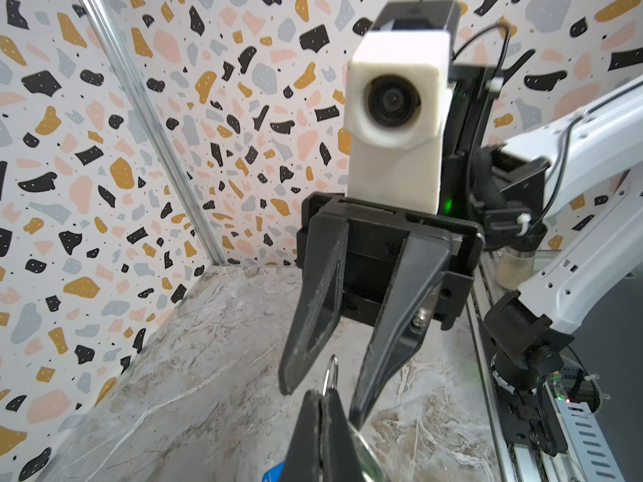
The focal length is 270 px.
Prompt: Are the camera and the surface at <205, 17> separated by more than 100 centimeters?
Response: No.

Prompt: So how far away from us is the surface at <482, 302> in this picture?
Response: 56 centimeters.

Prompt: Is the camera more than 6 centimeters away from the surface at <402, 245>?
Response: Yes.

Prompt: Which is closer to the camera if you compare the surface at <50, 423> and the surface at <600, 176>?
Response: The surface at <600, 176>.

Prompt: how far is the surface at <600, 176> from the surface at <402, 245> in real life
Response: 23 centimeters.

